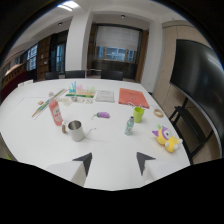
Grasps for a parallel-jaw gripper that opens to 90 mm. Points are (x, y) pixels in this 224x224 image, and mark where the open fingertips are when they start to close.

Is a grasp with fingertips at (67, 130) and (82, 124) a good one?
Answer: Yes

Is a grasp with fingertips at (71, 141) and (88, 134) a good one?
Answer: No

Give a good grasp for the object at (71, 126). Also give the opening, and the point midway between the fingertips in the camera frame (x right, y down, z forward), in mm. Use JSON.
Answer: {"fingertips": [[67, 131], [83, 127]], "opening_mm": 90, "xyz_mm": [-185, 85, 413]}

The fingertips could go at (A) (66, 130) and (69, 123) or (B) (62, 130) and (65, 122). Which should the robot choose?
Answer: B

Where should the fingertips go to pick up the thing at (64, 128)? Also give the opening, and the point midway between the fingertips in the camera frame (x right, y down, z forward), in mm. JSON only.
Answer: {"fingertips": [[60, 126], [68, 126]], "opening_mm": 54, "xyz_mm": [-257, 75, 418]}

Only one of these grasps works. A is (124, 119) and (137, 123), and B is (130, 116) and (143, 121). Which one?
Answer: A

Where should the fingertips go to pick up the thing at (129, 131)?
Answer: [[125, 118], [135, 125]]

